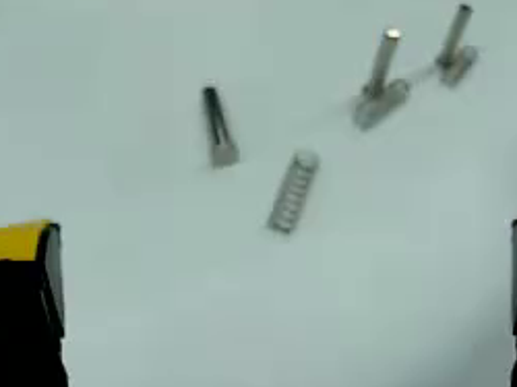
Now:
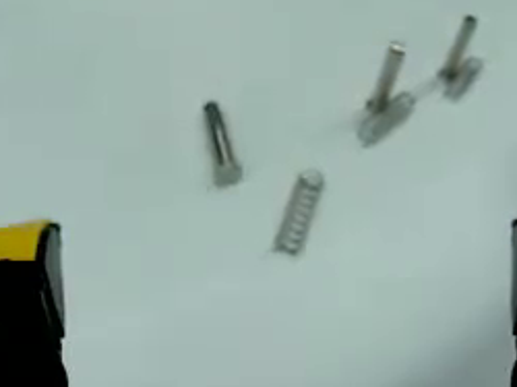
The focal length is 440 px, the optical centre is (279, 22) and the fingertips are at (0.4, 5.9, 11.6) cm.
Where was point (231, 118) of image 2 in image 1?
[228, 101]
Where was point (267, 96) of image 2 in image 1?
[265, 83]
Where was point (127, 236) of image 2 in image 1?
[124, 218]
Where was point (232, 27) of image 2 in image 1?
[231, 17]
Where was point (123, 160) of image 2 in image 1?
[122, 144]
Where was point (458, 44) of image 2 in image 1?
[453, 33]
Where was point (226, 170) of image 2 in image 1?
[222, 151]
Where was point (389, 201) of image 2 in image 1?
[384, 185]
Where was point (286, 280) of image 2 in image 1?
[280, 264]
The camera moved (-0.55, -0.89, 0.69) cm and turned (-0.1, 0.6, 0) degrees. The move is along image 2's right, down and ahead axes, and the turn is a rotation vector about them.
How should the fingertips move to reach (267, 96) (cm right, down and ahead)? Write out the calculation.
In image 1: (265, 83)
Lens distortion: small
With the camera's turn undone = (265, 83) rotated by (0.1, -0.6, 0) degrees = (260, 82)
Disparity in y = 82 - 96 = -14 px
Pixels from centre = 82 - 22 = 60 px
Depth = (focal length * move down - pixels from centre * move ahead) / disparity = (440 * (-0.89) - 60 * 0.69) / (-14) = (-391.6 - 41.4) / (-14) = -433 / (-14) = 30.9 cm
Right of the camera = (x - centre x) * depth / focal length = (267 - 279) * 30.9 / 440 = -0.8 cm
Down from the camera = (y - centre y) * depth / focal length = (96 - 22) * 30.9 / 440 = 5.2 cm
From the fingertips = (right, down, depth) - fingertips = (-0.8, 5.2, 30.9) - (0.4, 5.9, 11.6) = (-1.2, -0.7, 19.3) cm
Would closing now pinch that exact spot? no
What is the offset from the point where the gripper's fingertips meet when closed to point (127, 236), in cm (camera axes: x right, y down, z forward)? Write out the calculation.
In image 1: (124, 218)
Lens distortion: too large to triangulate
Estimated depth ~ 20.6 cm
Right of the camera ~ -8.2 cm
Down from the camera ~ 11.5 cm
From the fingertips = (right, down, depth) - fingertips = (-8.2, 11.5, 20.6) - (0.4, 5.9, 11.6) = (-8.6, 5.6, 9.0) cm
Would closing now pinch that exact spot? no
